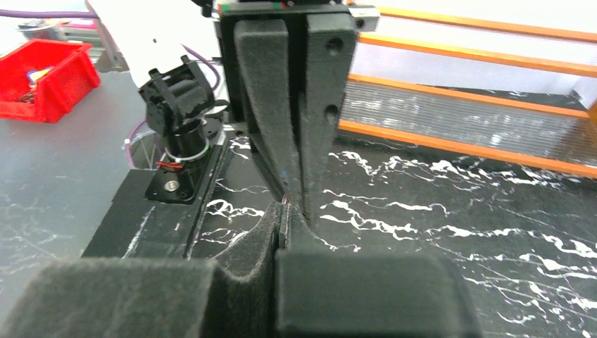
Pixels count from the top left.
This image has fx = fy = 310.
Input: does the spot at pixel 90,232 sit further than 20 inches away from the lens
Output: nope
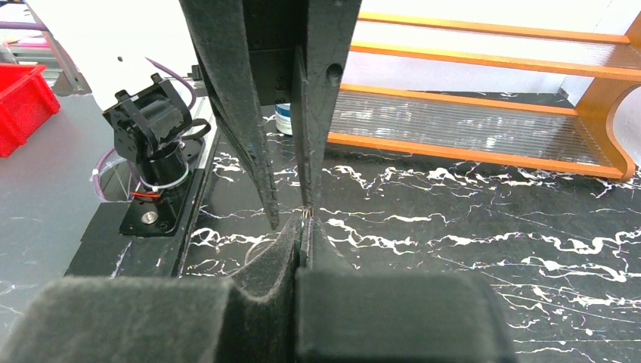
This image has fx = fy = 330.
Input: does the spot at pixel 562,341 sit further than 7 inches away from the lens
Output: yep
